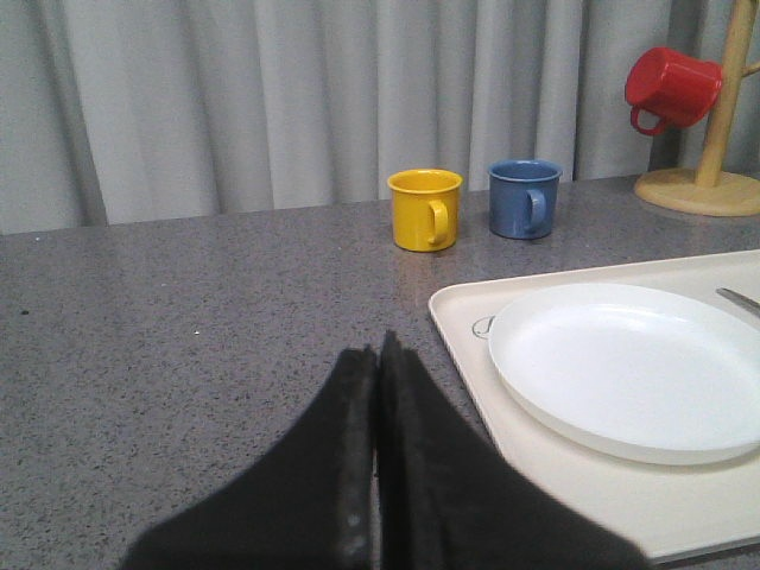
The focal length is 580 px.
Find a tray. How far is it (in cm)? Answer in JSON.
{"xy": [701, 510], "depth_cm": 28.9}
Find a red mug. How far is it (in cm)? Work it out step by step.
Pixel: (673, 86)
Edge pixels: (627, 82), (710, 107)
Size in pixels = √((710 − 627)² + (107 − 82)²) = 87 px
Actual size ≈ 9.0 cm
Distance from the camera = focal length × actual size / size in pixels = 580 × 9.0 / 87 = 60.0 cm
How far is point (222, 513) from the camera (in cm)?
6.1
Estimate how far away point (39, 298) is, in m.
0.532
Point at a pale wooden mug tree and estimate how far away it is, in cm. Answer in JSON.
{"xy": [705, 190], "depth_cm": 69.5}
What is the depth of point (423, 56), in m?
0.700
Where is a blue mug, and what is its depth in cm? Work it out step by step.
Pixel: (524, 184)
Edge pixels: (489, 198), (556, 198)
Size in pixels = 556 − 489 = 67 px
Actual size ≈ 6.7 cm
Distance from the camera = focal length × actual size / size in pixels = 580 × 6.7 / 67 = 58.0 cm
